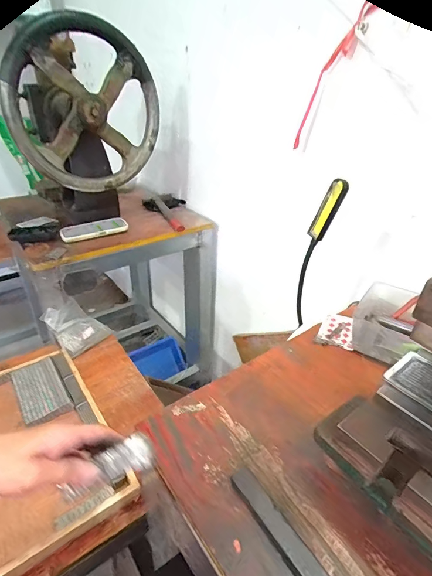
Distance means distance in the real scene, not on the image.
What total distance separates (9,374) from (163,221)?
55.4cm

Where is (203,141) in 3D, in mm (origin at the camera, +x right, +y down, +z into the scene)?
(-38, -424, 972)

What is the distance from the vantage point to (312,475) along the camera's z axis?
350mm

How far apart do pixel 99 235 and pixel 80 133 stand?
24.2 centimetres

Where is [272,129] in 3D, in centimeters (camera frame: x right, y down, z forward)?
(13.6, -38.0, 81.1)

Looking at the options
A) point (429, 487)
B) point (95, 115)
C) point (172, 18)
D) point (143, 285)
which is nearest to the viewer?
point (429, 487)

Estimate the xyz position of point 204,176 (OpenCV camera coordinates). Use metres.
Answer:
(-0.038, -0.348, 1.050)

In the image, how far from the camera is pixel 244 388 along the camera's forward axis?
0.448 metres

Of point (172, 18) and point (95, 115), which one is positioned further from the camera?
point (172, 18)

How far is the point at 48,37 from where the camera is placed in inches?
29.47

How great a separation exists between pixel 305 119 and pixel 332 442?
58.1cm

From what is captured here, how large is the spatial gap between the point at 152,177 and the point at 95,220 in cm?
35.5

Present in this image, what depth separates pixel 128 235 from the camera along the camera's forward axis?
885mm

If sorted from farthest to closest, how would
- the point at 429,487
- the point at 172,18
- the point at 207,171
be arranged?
the point at 172,18 > the point at 207,171 > the point at 429,487

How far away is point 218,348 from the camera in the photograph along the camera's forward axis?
1238mm

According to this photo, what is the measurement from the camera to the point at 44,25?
2.370ft

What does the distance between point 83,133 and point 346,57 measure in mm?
586

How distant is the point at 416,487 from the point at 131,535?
0.477 metres

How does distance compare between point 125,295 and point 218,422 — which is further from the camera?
point 125,295

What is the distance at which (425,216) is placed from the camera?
55.6cm

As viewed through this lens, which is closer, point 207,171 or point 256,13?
point 256,13

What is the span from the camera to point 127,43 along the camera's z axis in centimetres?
77.1

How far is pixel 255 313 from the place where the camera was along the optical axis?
47.17 inches
